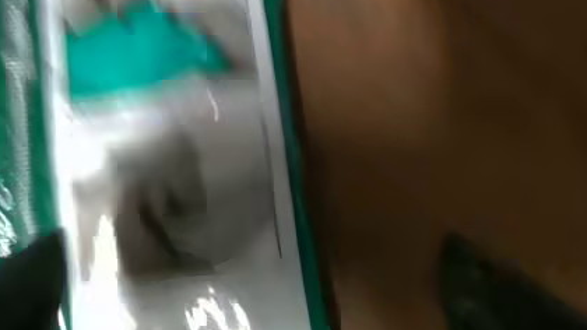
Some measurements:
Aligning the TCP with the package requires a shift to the left.
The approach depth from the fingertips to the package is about 4.5 centimeters.
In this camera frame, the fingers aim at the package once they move up.
